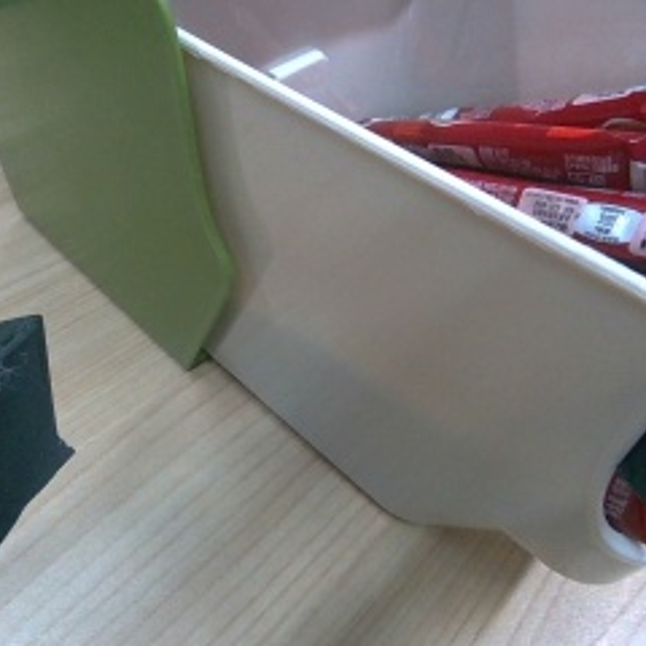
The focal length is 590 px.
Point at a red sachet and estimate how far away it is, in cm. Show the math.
Location: (639, 162)
Edge pixels: (605, 185), (611, 132)
Apparent size = √((611 - 605)² + (185 - 132)²) = 53 px
Physical size ≈ 1.4 cm
Depth = focal length · physical size / apparent size = 590 · 1.4 / 53 = 15.6 cm
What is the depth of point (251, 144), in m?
0.103
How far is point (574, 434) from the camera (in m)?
0.090
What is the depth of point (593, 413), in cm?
8.5
